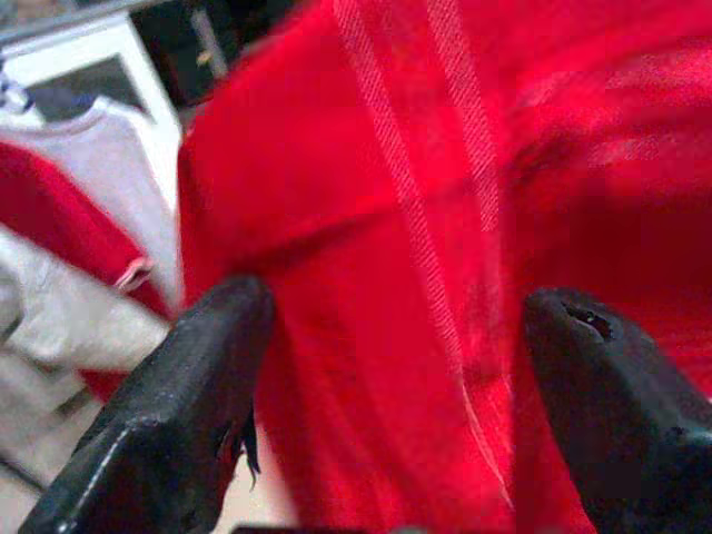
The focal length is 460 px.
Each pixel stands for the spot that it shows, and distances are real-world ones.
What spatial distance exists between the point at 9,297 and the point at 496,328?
0.699 m

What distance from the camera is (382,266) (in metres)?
0.101

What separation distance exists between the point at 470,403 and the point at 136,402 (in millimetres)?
79

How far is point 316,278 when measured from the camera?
0.104 metres

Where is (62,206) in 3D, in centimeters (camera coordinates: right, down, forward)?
(-38.1, -8.0, 57.9)

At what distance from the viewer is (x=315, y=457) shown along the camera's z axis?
0.388 ft

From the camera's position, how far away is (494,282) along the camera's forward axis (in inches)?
4.10

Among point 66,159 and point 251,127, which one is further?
point 66,159

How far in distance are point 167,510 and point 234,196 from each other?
6.0 cm

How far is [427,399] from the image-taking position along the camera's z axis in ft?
0.369

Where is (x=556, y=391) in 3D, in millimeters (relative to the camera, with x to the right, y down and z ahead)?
(37, 23, 86)

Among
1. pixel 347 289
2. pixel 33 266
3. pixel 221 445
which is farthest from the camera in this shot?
pixel 33 266

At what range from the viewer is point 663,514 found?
2.39 inches

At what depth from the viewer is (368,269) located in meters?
0.102

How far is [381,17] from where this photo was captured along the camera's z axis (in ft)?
0.274

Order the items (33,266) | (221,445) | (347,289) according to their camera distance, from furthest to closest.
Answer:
(33,266)
(347,289)
(221,445)

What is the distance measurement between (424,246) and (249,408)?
4.9cm

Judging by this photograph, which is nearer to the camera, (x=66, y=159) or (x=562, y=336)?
(x=562, y=336)

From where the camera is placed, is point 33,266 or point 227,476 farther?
point 33,266

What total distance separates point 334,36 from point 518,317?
0.072m

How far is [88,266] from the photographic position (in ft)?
2.028

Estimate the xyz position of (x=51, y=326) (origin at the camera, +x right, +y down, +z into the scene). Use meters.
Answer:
(-0.423, 0.080, 0.620)
